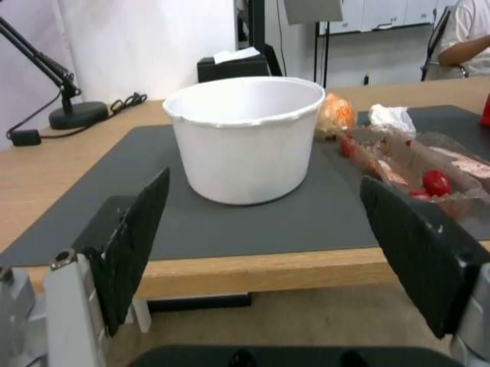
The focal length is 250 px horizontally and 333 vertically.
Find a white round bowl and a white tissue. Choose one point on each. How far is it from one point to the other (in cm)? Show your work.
White round bowl: pixel (244, 130), depth ~ 26.7 cm
White tissue: pixel (382, 116), depth ~ 47.4 cm
Offset across the image ~ 27.0 cm
Depth offset = 47.4 - 26.7 = 20.7 cm
Straight-line distance = sqrt(offset across the image**2 + depth offset**2) = sqrt(27.0**2 + 20.7**2) = 34.0 cm
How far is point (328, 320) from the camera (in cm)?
110.6
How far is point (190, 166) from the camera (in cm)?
32.3
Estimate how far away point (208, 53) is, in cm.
79.2
